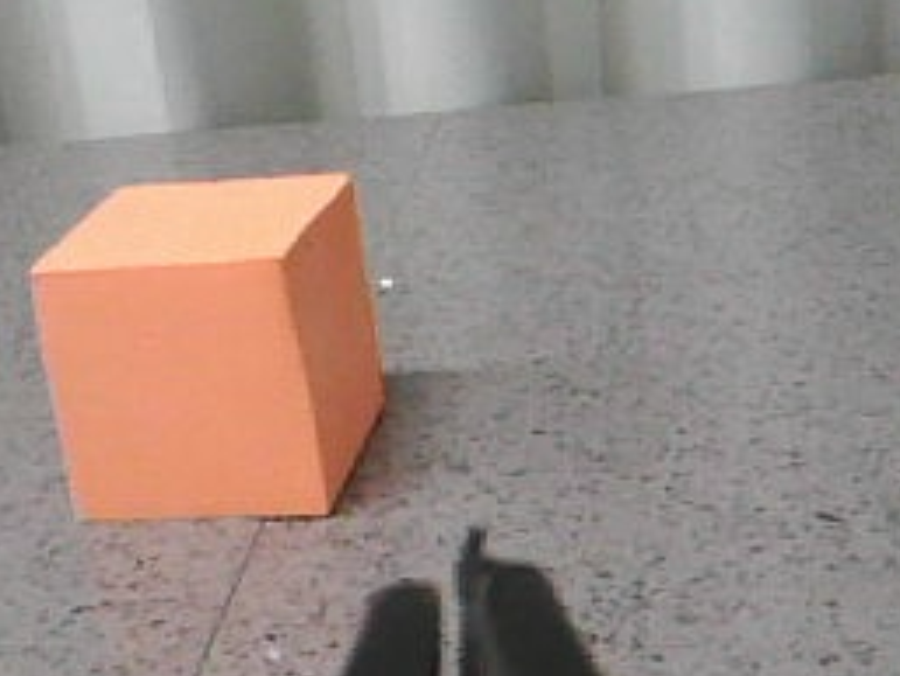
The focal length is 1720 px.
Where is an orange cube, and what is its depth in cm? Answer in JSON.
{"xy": [204, 348], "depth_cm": 37.6}
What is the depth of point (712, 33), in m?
0.697
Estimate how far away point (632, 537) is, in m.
0.359
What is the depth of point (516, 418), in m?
0.422
